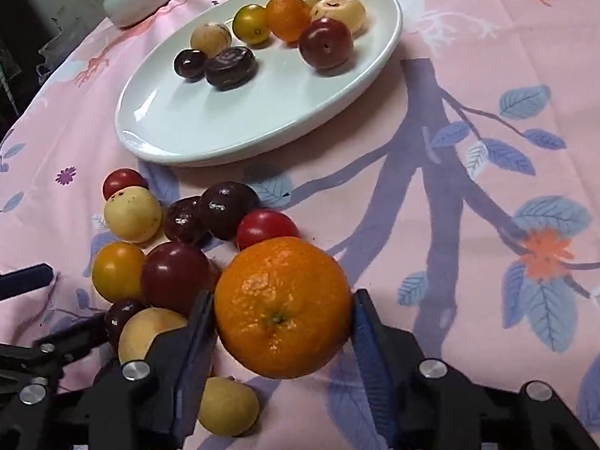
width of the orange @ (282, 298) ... 1.6 in
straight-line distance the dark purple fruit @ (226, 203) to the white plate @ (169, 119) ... 5.9 in
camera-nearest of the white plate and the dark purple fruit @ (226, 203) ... The dark purple fruit
